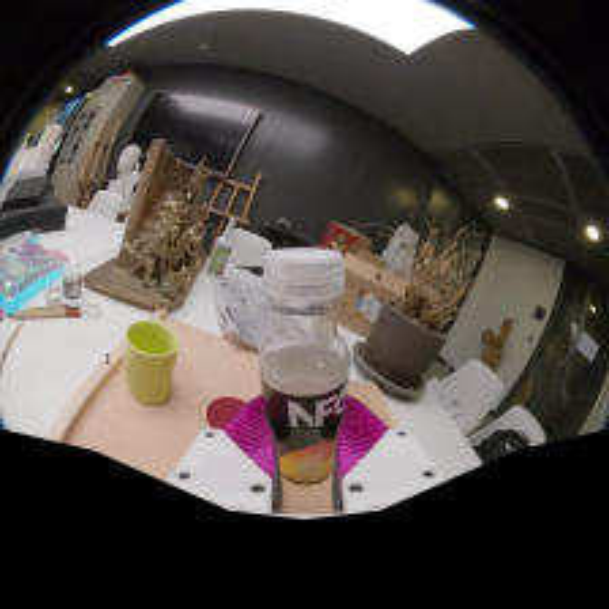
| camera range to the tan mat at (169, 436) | 0.23 m |
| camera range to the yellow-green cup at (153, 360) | 0.24 m |
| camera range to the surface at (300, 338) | 0.10 m |
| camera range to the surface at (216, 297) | 0.67 m |
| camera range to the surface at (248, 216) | 2.35 m |
